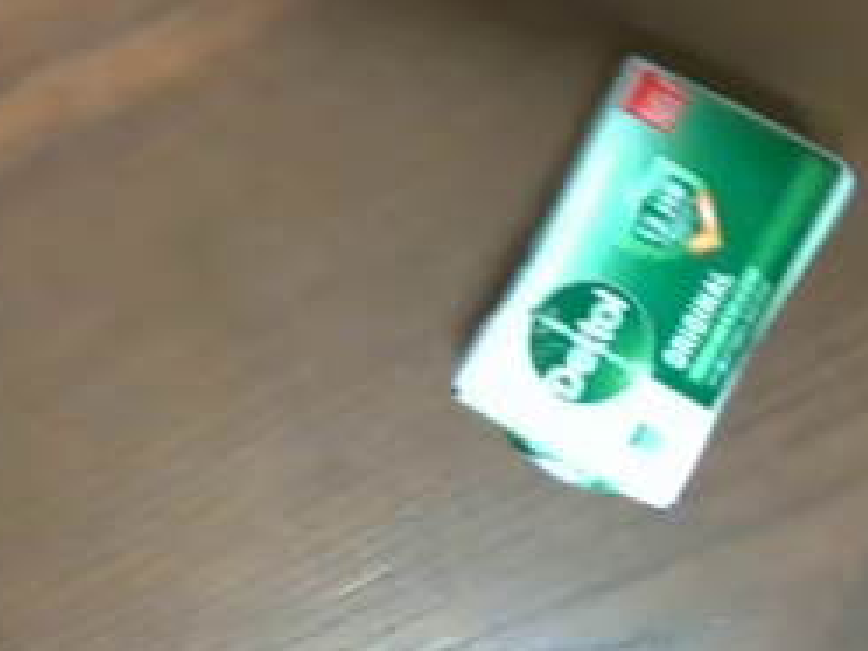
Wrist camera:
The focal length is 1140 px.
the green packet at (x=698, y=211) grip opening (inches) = 2
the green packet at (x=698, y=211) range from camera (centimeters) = 25
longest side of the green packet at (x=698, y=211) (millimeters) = 90
